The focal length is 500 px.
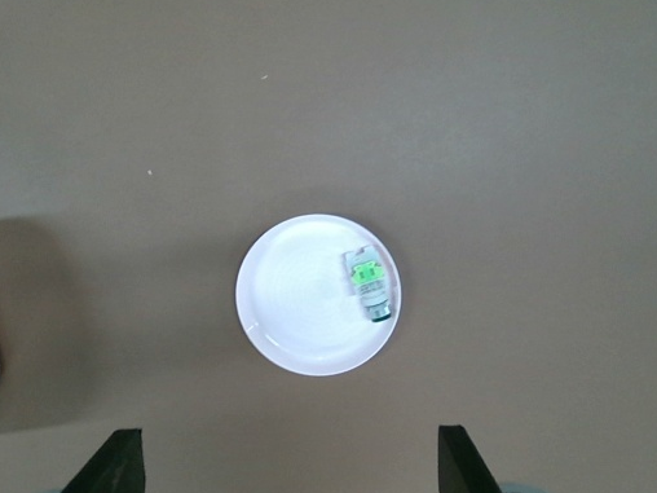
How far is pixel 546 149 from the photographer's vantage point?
0.55m

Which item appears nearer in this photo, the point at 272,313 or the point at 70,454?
the point at 272,313

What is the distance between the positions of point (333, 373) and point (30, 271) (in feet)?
1.23

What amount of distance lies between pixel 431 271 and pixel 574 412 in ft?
0.79

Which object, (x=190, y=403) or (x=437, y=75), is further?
(x=190, y=403)

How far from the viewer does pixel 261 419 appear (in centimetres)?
59.7

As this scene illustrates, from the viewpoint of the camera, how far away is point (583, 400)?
0.58m

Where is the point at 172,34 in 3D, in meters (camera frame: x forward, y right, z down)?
(0.546, -0.170, -0.232)

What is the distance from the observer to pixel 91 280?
0.58m

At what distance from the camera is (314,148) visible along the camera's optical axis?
1.827ft

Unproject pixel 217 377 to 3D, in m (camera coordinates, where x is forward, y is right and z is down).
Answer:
(0.592, -0.132, 0.156)

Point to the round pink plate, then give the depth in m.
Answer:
[295, 296], 0.571 m

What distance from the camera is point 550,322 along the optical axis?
1.877 ft

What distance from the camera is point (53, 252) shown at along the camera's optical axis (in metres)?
0.58

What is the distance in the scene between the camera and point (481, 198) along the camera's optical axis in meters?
0.56

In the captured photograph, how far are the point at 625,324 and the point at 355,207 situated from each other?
33.7 centimetres

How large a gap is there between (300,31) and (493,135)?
9.36 inches
